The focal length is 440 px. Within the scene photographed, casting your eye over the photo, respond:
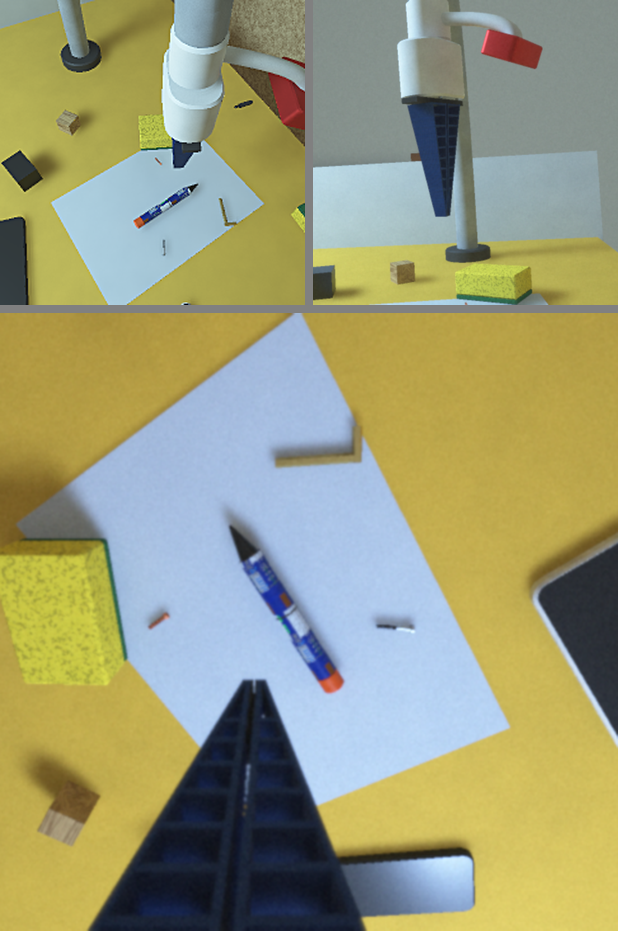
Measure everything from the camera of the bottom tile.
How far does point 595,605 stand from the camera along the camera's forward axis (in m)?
0.285

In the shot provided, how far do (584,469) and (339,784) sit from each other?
269 mm

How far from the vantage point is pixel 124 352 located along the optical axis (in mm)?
231

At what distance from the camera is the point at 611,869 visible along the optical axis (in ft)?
1.281

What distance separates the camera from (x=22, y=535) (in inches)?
10.63

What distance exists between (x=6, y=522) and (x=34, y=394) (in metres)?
0.081

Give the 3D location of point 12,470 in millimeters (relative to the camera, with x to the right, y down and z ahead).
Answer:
(-182, -93, 254)

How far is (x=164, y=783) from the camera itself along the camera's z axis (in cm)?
35.4

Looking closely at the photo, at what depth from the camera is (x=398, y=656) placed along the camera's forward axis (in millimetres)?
306

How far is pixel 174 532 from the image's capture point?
27.0 cm

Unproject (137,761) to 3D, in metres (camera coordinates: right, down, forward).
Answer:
(-0.139, 0.113, 0.345)

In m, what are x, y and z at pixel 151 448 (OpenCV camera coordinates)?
(-0.093, -0.101, 0.250)

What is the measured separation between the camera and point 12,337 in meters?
0.227

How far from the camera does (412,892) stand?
0.393m

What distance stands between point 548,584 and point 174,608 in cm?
23.6

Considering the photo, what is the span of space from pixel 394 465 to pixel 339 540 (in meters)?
0.053
